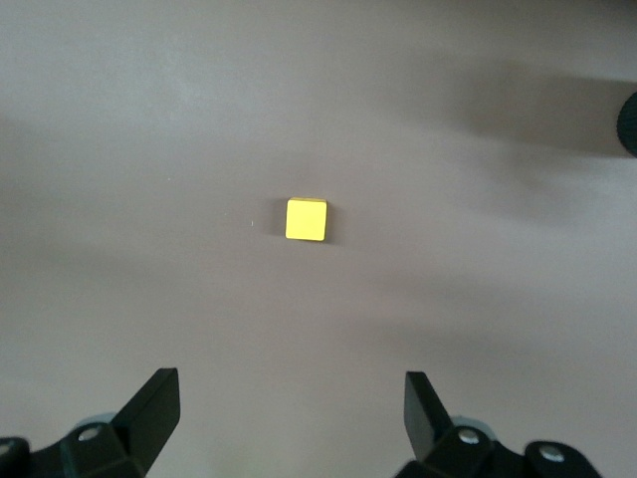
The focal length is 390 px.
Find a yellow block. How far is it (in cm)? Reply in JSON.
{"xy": [306, 211], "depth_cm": 48.7}
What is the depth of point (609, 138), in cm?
51.0
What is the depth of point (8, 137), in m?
0.53
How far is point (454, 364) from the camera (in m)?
0.57
